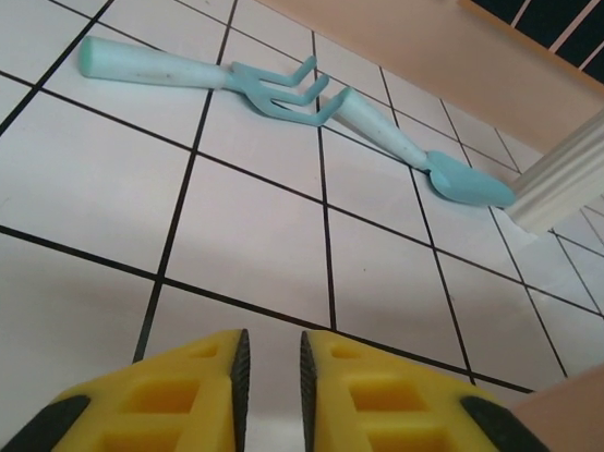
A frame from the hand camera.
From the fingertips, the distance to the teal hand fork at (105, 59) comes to 23.8 centimeters.
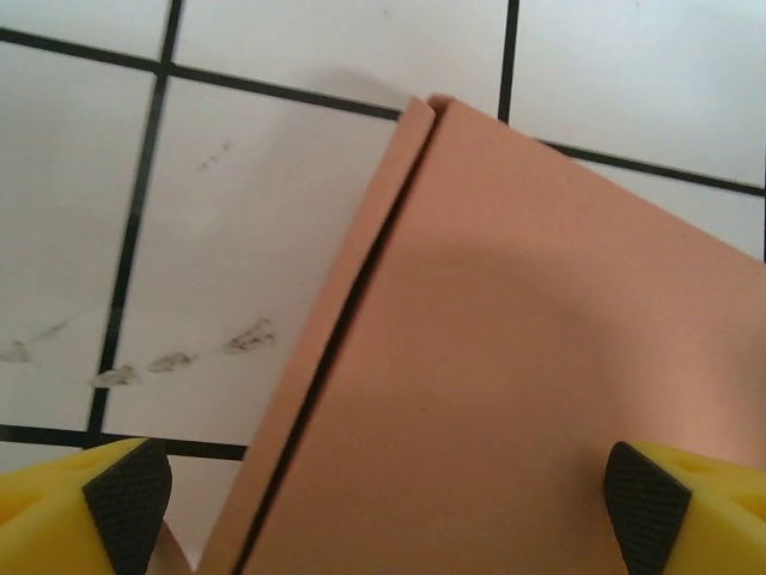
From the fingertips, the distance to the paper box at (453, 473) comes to 1.3 centimeters.
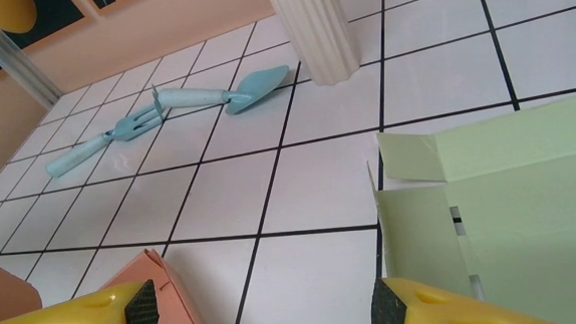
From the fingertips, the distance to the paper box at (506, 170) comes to 22.5 centimeters.
